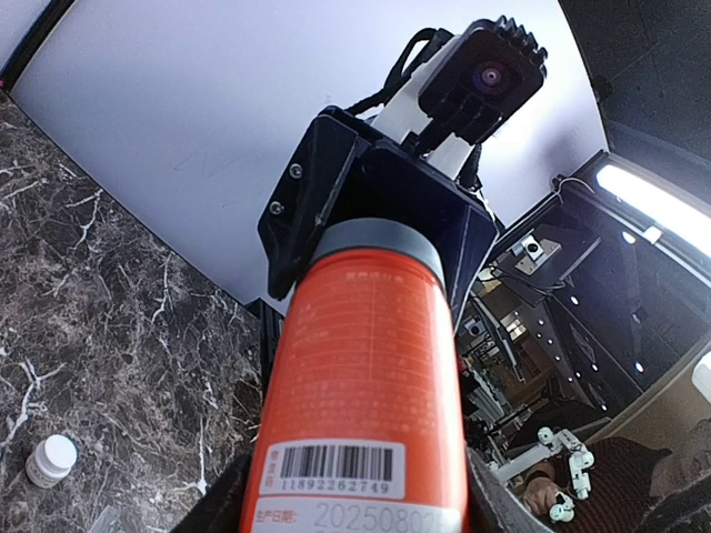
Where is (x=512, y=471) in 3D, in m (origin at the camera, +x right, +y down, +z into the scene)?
(0.495, 0.603, 0.948)

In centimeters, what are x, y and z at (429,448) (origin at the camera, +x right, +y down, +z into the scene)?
(1.6, 3.5, 6.8)

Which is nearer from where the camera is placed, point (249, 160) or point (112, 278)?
point (112, 278)

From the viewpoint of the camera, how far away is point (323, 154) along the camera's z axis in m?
0.144

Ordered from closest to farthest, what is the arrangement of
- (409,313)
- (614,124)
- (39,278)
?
(409,313)
(39,278)
(614,124)

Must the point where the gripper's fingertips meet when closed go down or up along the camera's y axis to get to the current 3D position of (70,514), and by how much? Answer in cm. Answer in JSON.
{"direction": "down", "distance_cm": 15.9}

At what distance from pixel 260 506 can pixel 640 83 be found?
11.212 feet

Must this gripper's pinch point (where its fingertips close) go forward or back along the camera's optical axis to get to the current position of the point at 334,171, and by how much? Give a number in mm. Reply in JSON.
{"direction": "forward", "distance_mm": 50}

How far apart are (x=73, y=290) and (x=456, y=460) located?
48.7 cm

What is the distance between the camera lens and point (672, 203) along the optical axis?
0.516 metres

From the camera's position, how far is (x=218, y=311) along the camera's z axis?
66.3cm

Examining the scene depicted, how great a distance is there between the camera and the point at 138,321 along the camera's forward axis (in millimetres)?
469

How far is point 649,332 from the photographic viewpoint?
3386 millimetres

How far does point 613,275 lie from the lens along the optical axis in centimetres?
370.6

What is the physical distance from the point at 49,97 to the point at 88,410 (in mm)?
583

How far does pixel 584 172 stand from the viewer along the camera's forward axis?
2.605ft

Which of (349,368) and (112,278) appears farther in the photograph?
(112,278)

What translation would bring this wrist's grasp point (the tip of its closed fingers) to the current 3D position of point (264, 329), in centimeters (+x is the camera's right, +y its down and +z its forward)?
(-16.9, 7.1, 67.4)

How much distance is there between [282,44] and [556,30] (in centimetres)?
57.0

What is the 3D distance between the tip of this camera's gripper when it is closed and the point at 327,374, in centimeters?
3.5

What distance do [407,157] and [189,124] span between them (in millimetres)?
580

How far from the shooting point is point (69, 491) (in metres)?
0.236

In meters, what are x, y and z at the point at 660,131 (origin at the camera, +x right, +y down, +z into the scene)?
(2.606, -1.134, 2.266)

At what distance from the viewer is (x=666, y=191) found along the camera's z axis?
53.0 centimetres

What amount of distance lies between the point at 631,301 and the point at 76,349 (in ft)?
15.483

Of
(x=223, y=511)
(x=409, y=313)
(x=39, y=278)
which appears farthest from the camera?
(x=39, y=278)

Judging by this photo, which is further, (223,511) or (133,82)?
(133,82)
